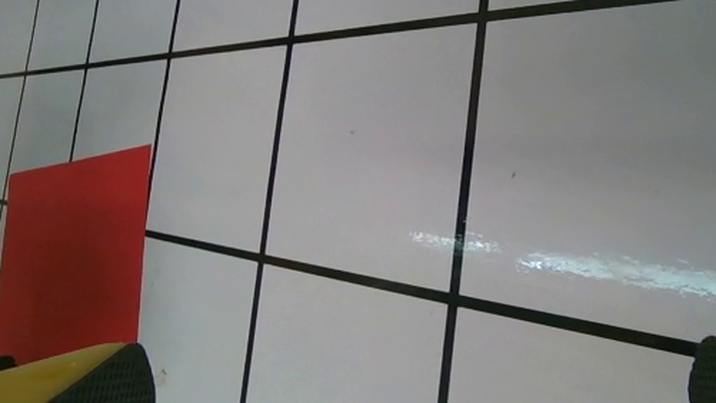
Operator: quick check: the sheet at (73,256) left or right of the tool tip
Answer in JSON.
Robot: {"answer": "left"}
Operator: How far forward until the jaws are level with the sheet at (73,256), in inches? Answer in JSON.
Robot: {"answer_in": 8.6}
